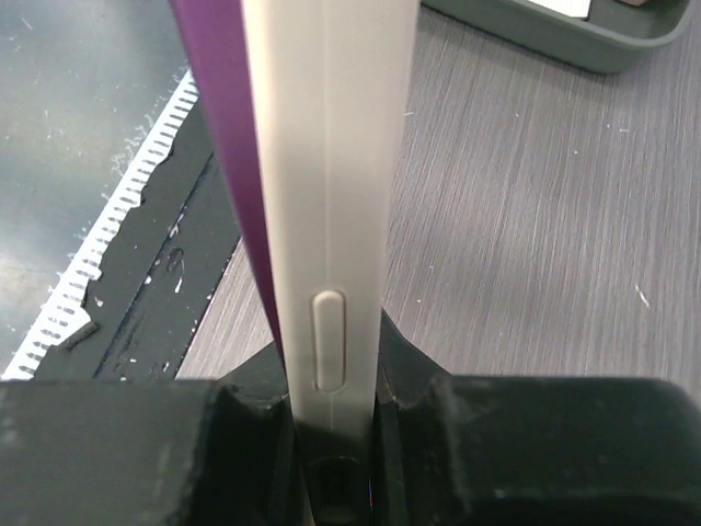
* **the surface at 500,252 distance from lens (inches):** 16
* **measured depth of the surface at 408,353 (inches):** 4
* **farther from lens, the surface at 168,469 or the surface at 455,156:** surface at 455,156
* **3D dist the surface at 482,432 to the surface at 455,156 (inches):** 17
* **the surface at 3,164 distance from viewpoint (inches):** 16
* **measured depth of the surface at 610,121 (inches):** 18
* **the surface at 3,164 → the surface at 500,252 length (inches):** 19
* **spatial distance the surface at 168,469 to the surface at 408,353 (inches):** 3
